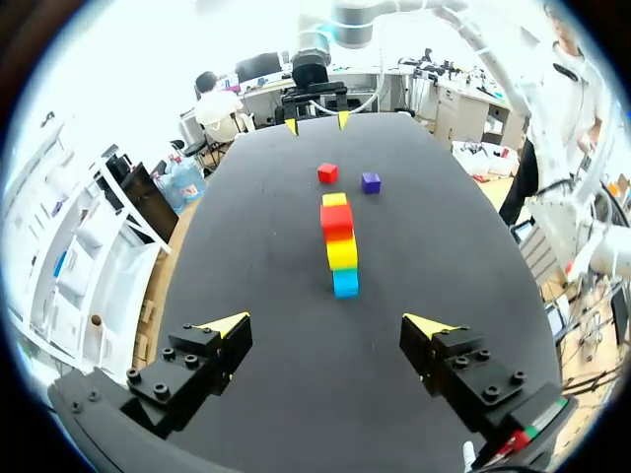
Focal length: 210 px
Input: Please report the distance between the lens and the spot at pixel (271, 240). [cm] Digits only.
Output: 35.3
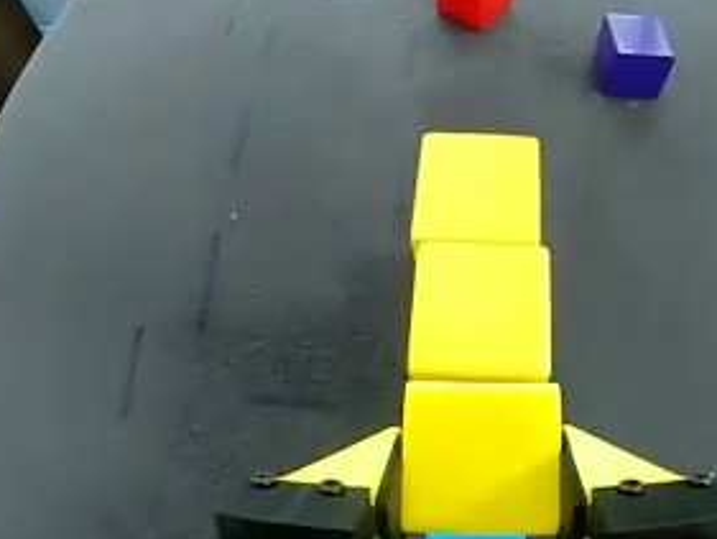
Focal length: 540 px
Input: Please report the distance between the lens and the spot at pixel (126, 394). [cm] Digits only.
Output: 22.0
